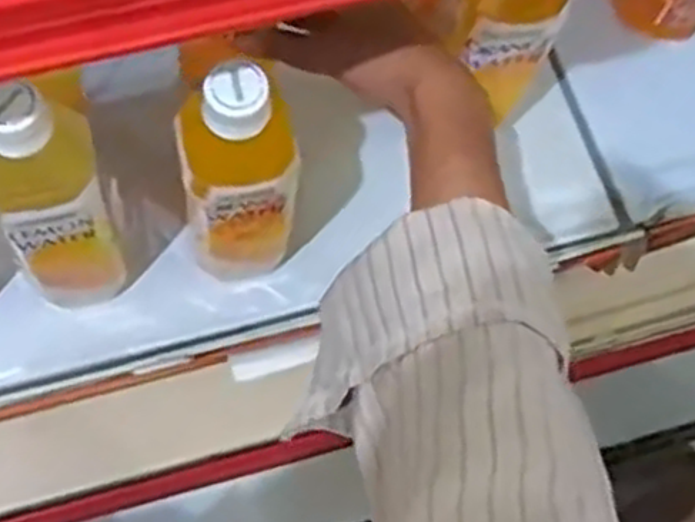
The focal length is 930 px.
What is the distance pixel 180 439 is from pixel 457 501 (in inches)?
23.81

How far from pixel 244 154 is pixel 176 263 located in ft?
0.544

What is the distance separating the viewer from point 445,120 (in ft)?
1.430

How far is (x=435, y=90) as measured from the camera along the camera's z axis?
1.458 feet

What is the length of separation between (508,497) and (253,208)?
0.222 metres

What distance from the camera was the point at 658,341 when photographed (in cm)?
99.1

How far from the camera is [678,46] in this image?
0.684 meters

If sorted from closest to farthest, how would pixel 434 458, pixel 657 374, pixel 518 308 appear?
pixel 434 458
pixel 518 308
pixel 657 374

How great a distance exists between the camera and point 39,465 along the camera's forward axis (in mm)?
850

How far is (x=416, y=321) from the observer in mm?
375

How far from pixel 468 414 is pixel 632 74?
1.382ft

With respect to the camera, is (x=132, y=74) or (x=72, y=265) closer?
(x=72, y=265)

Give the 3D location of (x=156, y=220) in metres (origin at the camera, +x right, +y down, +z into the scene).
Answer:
(-0.128, -0.027, 0.609)

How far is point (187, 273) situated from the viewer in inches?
23.54

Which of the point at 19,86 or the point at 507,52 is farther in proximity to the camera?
the point at 507,52

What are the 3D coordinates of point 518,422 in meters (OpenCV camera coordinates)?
(0.059, 0.056, 0.331)

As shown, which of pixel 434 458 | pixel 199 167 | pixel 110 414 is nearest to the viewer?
pixel 434 458

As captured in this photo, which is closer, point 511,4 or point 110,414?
point 511,4

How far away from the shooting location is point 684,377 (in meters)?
1.255

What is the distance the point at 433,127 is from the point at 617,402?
0.918 metres

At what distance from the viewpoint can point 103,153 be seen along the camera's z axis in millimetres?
651

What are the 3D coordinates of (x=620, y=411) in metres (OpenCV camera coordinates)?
(0.354, 0.197, 1.257)

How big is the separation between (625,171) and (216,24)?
38.4cm
